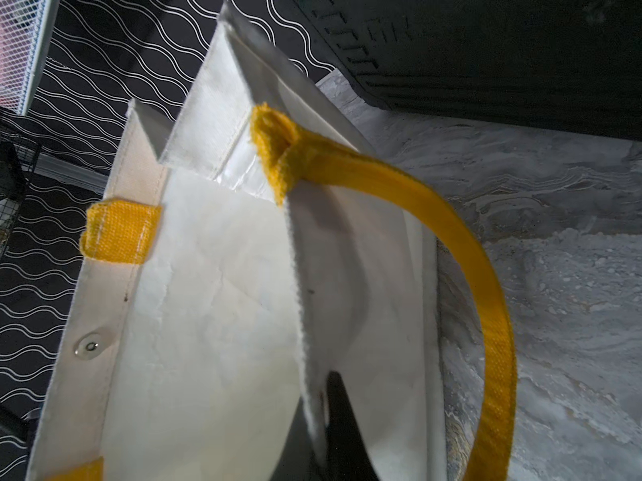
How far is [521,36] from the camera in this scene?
15.2cm

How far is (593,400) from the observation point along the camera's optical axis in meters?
0.174

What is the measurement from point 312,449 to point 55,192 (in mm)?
967

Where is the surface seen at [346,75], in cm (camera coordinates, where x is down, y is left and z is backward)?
(-17.0, -2.8, -29.5)

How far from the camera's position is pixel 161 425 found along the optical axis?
22.2cm

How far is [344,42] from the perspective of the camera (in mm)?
244

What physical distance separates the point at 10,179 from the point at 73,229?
18.3 centimetres

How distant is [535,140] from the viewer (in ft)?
0.751

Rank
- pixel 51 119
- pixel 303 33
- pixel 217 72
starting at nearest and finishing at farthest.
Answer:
pixel 217 72 → pixel 303 33 → pixel 51 119

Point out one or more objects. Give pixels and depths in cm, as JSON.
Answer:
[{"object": "pouch", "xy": [224, 311], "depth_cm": 23.9}]

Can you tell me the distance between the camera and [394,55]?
22.4 centimetres

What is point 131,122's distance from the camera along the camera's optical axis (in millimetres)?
177

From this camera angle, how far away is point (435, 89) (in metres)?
0.237

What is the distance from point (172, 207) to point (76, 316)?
0.094 m

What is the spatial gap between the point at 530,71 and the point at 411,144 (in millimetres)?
143

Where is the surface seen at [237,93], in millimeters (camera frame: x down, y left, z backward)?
(-64, 39, -126)

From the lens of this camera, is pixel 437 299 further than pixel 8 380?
No

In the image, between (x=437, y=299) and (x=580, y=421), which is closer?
(x=580, y=421)
